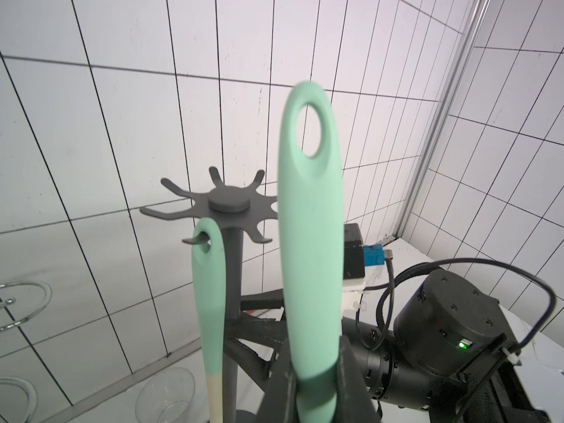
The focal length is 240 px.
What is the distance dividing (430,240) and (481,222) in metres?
0.171

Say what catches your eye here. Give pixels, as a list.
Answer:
- cream-shafted mint-handled spatula (209,294)
- dark-bladed silicone spatula (311,237)

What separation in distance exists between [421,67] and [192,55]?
0.520m

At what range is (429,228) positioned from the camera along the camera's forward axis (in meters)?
0.767

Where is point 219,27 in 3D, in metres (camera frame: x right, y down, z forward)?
(-0.076, -0.217, 0.314)

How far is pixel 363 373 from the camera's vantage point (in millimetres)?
184

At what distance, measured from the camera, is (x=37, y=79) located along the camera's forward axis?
0.891 ft

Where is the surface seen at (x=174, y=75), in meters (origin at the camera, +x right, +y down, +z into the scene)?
(-0.129, -0.158, 0.318)

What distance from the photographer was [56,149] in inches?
11.95

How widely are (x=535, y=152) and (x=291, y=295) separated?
773 mm

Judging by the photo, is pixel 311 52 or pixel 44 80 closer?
pixel 44 80

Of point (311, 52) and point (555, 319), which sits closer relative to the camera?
point (311, 52)

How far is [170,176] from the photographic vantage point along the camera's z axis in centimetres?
37.5

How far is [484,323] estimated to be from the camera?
14.7cm

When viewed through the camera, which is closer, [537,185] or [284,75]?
[284,75]

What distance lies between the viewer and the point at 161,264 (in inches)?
17.13

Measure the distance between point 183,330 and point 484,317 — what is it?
518mm

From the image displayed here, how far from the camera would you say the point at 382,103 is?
1.703ft
